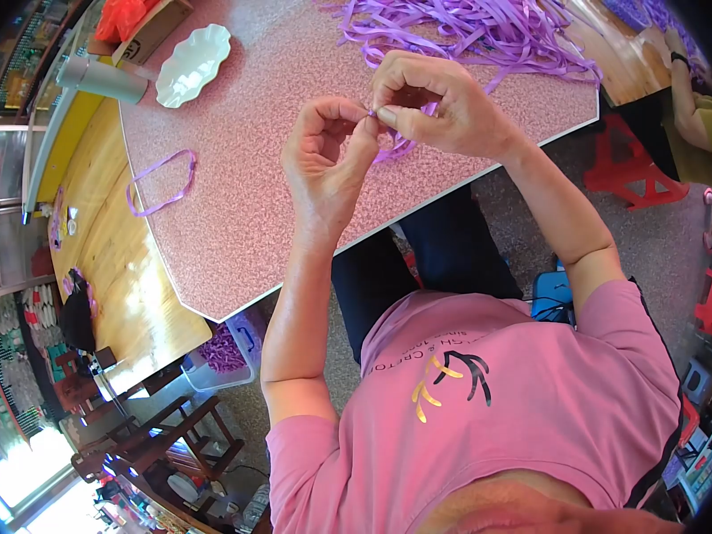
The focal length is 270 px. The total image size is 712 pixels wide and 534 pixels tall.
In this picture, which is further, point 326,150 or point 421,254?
point 421,254

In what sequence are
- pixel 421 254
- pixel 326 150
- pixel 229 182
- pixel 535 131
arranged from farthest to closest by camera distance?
pixel 421 254 → pixel 229 182 → pixel 535 131 → pixel 326 150

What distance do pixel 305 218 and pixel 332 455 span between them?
0.215 meters

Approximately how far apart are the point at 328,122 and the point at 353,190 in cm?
6.9

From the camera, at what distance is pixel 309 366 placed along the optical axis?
1.034 ft

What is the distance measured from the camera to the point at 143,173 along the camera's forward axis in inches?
15.89

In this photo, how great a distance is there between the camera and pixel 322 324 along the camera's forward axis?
31.3cm

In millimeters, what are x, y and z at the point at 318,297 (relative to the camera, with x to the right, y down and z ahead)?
(-39, 32, 286)

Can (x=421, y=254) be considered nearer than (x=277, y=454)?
No

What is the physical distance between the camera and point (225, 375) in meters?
1.165

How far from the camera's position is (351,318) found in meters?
0.575

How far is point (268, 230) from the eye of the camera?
374mm

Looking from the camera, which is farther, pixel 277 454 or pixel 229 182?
pixel 229 182

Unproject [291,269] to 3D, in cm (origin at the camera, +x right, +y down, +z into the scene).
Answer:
(-6.3, 0.2, 26.0)

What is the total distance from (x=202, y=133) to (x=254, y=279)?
26.9 centimetres

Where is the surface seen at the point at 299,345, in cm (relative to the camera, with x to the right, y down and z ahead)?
(-6.4, 8.9, 30.0)

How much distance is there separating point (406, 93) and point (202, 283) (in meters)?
0.411

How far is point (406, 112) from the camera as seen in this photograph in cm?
17.1

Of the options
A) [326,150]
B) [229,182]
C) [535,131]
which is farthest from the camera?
[229,182]

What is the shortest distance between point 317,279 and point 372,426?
0.151 m

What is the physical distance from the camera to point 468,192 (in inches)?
16.07

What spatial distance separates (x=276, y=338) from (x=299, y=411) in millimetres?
89

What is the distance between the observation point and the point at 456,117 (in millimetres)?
171
